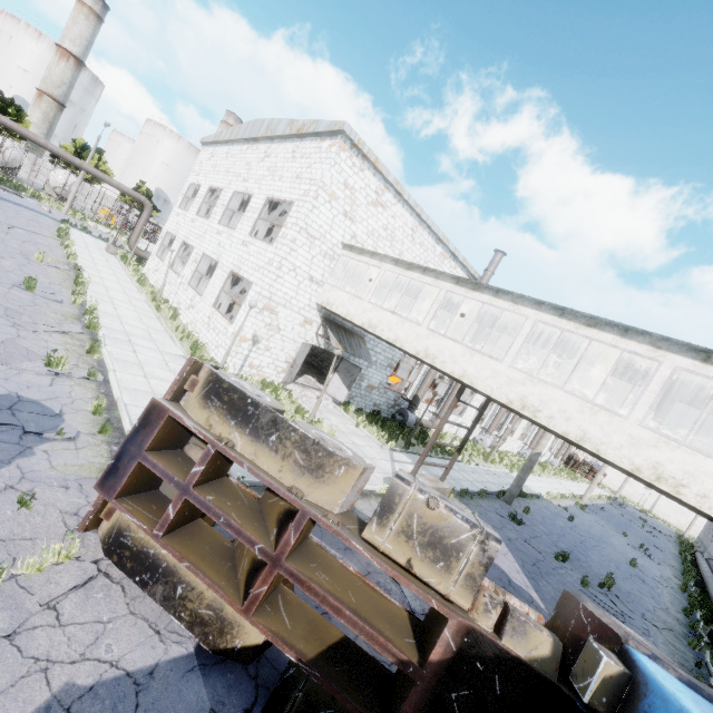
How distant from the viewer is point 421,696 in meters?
3.67

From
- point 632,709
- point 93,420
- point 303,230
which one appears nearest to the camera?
point 632,709

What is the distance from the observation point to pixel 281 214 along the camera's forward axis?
32969 millimetres

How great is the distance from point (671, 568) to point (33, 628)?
36.0m

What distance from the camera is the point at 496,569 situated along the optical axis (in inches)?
425

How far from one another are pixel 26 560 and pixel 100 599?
0.96 meters

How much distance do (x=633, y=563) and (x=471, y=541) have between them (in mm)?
23375

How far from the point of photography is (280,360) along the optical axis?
17.0 meters

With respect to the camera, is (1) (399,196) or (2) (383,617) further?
(1) (399,196)

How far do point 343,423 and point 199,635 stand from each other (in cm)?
1295

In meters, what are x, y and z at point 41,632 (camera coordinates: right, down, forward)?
(-3.34, 2.92, 3.78)

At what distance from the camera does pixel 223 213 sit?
20.8 meters

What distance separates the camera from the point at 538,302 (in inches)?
399

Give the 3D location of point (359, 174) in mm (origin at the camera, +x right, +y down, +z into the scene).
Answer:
(122, -8011, 15680)

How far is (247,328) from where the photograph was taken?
15328 mm

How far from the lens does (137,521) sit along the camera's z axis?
4523mm

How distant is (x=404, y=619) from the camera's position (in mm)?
4438

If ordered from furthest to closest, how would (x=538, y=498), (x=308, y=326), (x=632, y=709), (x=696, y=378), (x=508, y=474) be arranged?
(x=508, y=474) → (x=538, y=498) → (x=308, y=326) → (x=696, y=378) → (x=632, y=709)

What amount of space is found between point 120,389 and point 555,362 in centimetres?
1368

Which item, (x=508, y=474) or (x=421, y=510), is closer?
(x=421, y=510)

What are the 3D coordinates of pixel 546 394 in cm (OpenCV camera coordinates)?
(496, 100, 930)

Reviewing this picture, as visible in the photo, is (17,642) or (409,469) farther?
(409,469)

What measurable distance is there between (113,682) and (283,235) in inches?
571
